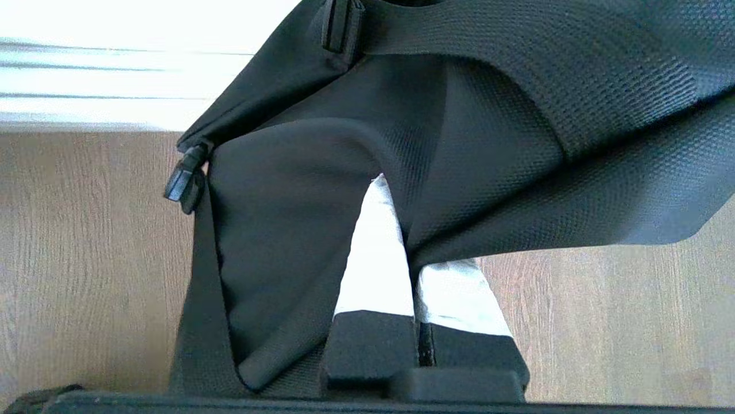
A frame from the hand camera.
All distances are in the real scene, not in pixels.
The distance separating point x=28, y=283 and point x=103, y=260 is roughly 0.100 m.
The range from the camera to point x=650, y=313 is 0.858 m.
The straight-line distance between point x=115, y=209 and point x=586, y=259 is 0.929 m.
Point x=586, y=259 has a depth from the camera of 0.828 m.
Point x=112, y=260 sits 0.566 m from the camera.
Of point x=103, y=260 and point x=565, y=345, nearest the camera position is point x=103, y=260.
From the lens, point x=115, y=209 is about 0.571 m away.
